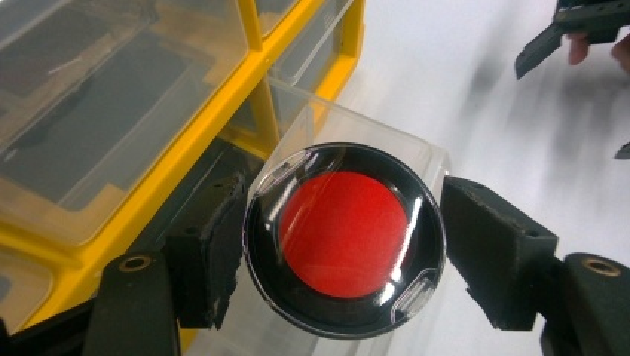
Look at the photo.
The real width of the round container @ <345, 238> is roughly 2 inches.
